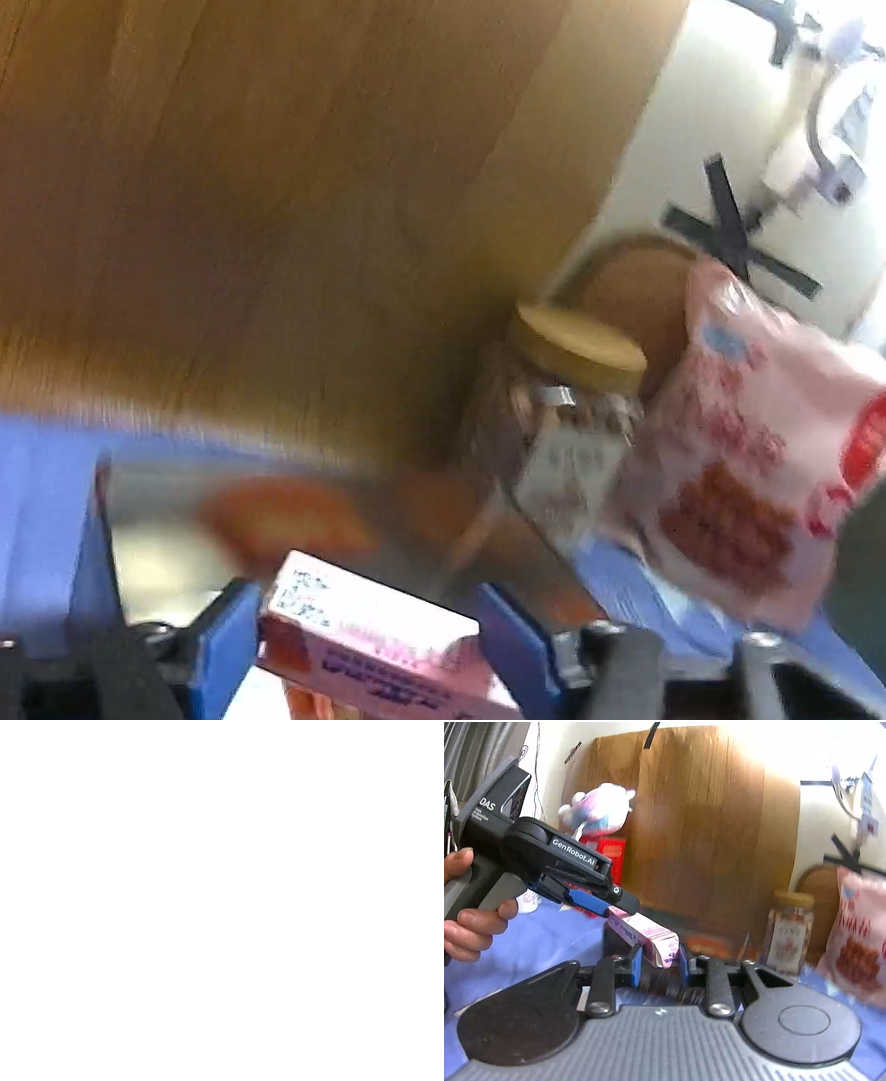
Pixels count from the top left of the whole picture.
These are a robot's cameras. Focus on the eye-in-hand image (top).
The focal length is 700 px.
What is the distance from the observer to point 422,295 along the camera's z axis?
440mm

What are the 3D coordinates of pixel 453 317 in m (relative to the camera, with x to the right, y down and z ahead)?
(0.008, -0.028, 0.457)

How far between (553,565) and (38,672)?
0.269 m

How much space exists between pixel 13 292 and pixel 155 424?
0.124 metres

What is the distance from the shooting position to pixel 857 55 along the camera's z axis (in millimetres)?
435

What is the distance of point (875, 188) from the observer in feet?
1.902

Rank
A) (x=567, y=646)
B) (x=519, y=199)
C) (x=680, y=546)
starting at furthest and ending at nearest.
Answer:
(x=680, y=546) > (x=519, y=199) > (x=567, y=646)

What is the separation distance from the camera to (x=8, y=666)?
73 millimetres

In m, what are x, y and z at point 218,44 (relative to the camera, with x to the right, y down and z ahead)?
(-0.109, -0.161, 0.316)

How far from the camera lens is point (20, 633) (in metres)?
0.222

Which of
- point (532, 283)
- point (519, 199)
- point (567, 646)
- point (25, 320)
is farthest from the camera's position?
point (532, 283)

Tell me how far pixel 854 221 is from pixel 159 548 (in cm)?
65.3

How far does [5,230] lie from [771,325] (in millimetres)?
507

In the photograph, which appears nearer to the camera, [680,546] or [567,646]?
[567,646]

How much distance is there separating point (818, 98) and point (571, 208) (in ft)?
0.755

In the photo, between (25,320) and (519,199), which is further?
(519,199)

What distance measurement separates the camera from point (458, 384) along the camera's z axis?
488 mm

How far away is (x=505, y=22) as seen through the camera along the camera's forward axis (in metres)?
0.359

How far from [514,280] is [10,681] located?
1.350 ft

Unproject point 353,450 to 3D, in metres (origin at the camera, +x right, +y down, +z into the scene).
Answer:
(-0.063, 0.063, 0.482)

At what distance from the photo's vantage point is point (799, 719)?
0.075 m

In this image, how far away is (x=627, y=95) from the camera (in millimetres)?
410
